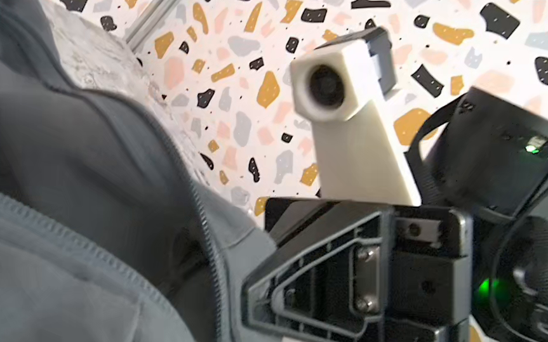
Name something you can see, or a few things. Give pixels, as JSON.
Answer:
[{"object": "zip tapes", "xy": [23, 207]}]

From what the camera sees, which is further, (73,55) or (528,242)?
(73,55)

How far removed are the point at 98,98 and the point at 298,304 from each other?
0.12 meters

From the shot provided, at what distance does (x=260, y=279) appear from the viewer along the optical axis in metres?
0.16

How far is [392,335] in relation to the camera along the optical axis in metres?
0.20

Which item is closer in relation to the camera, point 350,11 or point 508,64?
point 508,64

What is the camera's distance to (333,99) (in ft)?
0.70

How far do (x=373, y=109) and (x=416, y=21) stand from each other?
0.61 meters

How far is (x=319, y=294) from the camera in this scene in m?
0.20

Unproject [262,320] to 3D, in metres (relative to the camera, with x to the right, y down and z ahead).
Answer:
(-0.006, 0.055, 0.166)

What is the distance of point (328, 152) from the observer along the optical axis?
0.763 feet

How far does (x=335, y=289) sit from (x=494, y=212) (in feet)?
0.37

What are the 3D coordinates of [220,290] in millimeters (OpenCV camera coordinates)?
(-20, 40, 151)

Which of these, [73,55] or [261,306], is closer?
[261,306]

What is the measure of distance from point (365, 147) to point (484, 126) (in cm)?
7.9

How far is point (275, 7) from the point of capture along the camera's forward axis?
81.3 cm

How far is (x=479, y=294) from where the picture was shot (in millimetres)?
279

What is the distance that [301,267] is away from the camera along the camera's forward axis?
0.589 feet
